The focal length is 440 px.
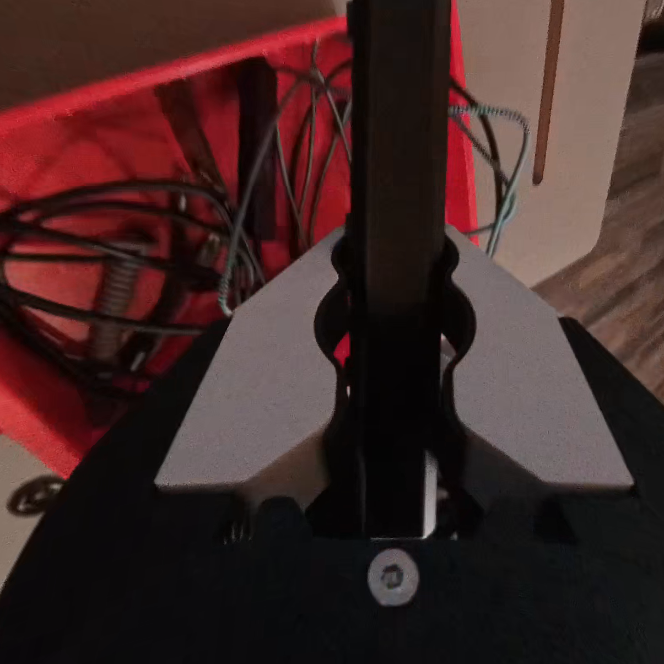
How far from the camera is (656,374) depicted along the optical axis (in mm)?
3628

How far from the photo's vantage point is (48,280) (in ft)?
0.923

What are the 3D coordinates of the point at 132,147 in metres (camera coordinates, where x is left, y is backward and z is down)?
(0.111, -0.261, -0.108)

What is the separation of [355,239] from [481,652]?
84 millimetres

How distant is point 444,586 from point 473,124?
406 mm

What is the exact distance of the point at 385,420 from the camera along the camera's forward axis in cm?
11.9

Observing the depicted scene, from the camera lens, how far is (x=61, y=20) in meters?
0.220

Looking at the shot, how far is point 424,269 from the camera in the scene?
4.22 inches

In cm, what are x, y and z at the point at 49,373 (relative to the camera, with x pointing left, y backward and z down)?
(16.2, -29.8, 2.0)

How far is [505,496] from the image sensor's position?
0.068 m

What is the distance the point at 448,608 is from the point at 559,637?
0.037 ft

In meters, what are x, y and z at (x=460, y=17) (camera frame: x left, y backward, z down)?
(-0.103, -0.312, -0.252)

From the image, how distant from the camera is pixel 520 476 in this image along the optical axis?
0.213 feet

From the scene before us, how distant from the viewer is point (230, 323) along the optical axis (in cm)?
9.9

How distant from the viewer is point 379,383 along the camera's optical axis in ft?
0.381
